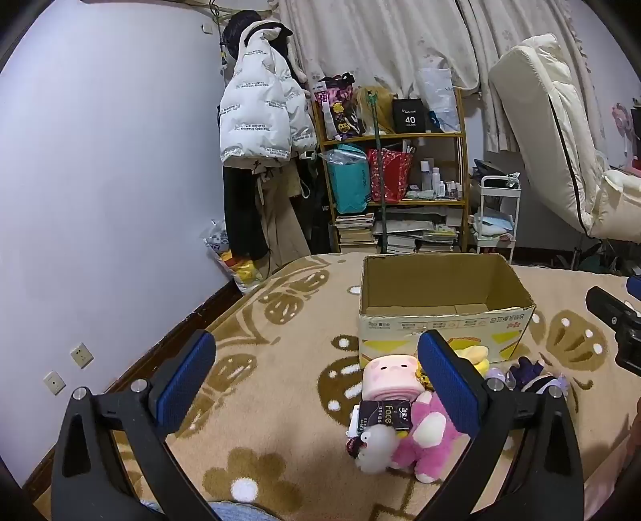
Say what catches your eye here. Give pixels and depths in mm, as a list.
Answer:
- blanket (280, 320): 470 mm
- white fluffy toy (374, 448): 185 mm
- pink plush (424, 437): 180 mm

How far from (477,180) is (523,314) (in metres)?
0.828

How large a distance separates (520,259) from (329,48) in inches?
65.84

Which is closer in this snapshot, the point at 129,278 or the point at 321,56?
the point at 129,278

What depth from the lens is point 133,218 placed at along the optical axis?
2.746 feet

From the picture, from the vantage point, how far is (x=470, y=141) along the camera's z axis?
102.8 cm

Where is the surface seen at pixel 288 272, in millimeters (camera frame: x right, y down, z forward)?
(-75, 30, 656)

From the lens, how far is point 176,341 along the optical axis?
1045 mm

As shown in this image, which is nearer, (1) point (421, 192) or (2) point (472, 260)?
(2) point (472, 260)

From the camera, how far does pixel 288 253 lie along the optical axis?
127.9 centimetres

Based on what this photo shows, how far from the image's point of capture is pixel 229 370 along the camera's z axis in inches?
14.39

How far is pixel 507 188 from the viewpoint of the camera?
0.746m

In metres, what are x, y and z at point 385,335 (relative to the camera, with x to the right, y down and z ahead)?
(0.082, 0.087, 0.277)

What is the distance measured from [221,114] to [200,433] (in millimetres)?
998

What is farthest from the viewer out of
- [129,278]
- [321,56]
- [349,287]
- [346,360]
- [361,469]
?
[321,56]

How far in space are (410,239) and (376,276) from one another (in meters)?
0.866

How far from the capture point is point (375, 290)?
41.2 cm

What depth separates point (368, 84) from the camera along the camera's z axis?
1.023 m
